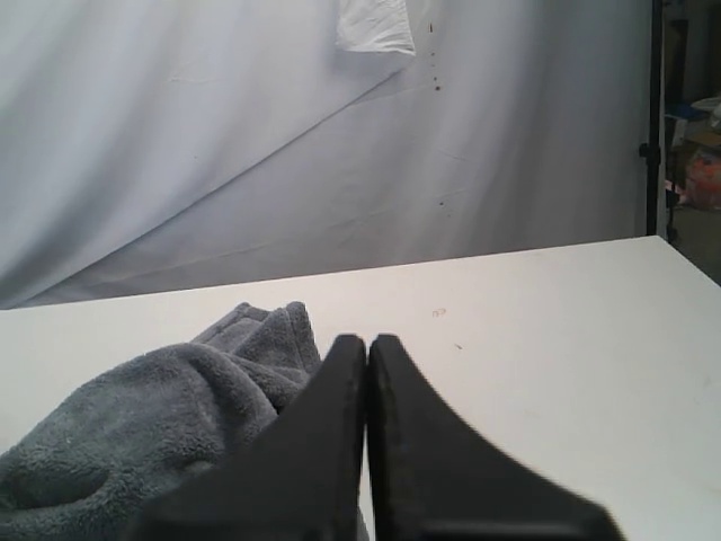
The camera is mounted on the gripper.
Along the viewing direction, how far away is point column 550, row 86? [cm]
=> Depth: 114.5cm.
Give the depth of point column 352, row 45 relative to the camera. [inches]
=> Somewhere near 42.0in.
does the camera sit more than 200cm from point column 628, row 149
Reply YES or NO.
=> NO.
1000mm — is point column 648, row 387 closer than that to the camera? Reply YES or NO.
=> YES.
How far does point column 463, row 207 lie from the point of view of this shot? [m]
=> It's 1.234m away.
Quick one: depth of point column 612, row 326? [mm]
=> Around 519mm.
